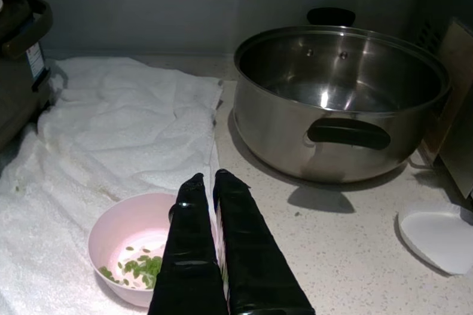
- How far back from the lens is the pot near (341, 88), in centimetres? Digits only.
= 55.9
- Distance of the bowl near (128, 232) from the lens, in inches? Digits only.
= 15.5
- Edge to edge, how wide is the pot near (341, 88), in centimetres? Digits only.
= 22.3
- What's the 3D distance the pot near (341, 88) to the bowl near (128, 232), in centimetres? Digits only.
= 39.0
